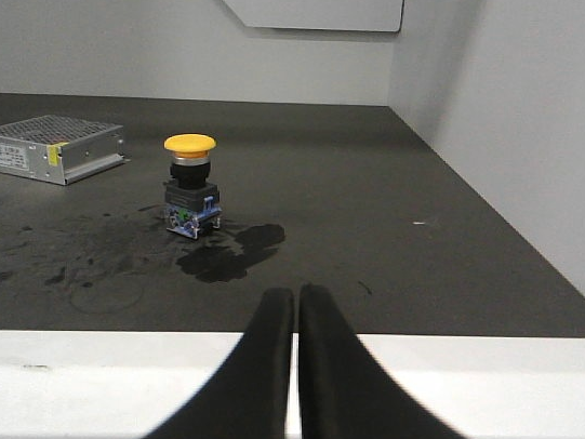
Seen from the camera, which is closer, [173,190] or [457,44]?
[173,190]

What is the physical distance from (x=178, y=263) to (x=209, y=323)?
0.261 feet

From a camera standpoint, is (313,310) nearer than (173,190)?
Yes

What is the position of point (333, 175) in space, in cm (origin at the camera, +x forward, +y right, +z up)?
(58.7, 4.5, 4.8)

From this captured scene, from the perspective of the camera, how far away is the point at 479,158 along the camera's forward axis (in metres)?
0.55

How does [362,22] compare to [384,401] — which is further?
[362,22]

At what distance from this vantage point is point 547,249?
41.1 cm

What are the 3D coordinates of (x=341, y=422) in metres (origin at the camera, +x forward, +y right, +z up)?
(0.070, 0.006, -0.026)

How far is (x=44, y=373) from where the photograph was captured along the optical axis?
9.57 inches

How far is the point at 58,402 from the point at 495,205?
40.6cm

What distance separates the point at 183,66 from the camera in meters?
0.95

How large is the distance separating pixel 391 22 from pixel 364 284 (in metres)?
0.66

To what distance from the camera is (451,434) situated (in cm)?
6.8

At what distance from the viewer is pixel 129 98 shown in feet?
3.10

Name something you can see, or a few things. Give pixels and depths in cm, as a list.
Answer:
- grey wall [522,111]: 45.6 cm

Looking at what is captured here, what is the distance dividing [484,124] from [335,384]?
506 millimetres

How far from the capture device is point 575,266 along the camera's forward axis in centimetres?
37.4

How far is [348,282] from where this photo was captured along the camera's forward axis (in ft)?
1.21
